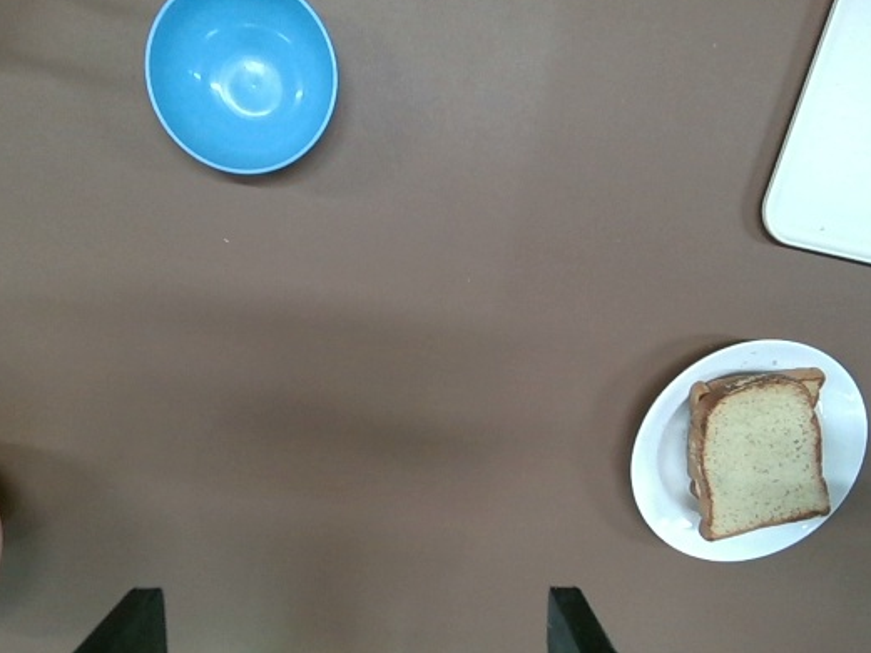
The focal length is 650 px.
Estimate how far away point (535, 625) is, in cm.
67.0
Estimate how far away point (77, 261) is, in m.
0.54
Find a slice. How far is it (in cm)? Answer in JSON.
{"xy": [753, 431], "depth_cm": 55.7}
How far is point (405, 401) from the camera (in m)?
0.59
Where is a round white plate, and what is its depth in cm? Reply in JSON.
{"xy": [667, 506], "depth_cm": 62.4}
